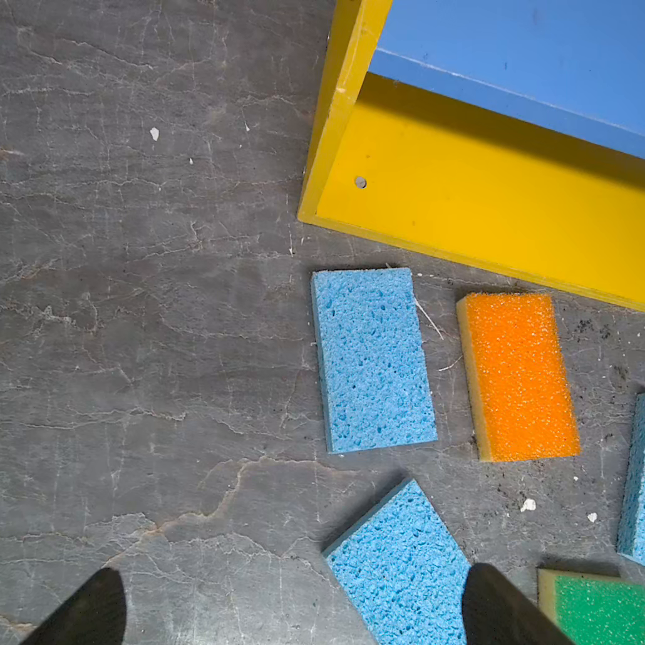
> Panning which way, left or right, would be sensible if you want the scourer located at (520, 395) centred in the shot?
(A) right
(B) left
A
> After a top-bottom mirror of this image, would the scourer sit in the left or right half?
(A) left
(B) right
B
